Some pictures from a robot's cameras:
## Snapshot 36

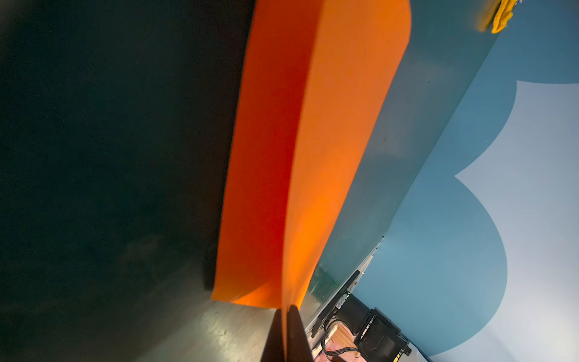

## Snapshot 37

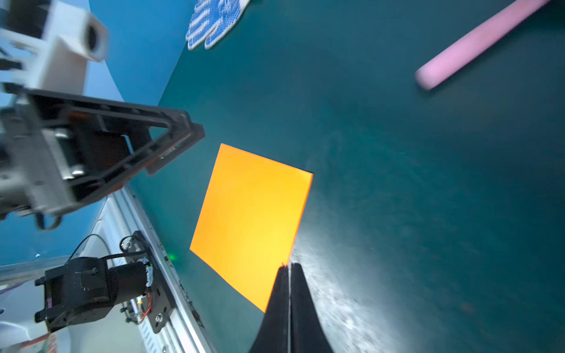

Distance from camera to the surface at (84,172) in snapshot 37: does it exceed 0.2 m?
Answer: no
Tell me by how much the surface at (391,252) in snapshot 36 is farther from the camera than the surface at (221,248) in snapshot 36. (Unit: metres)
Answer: 0.566 m
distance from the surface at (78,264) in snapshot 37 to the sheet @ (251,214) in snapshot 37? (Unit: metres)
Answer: 0.368 m
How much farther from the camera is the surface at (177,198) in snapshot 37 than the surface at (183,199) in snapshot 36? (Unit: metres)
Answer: 0.367 m
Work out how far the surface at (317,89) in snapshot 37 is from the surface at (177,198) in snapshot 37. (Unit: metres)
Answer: 0.350 m
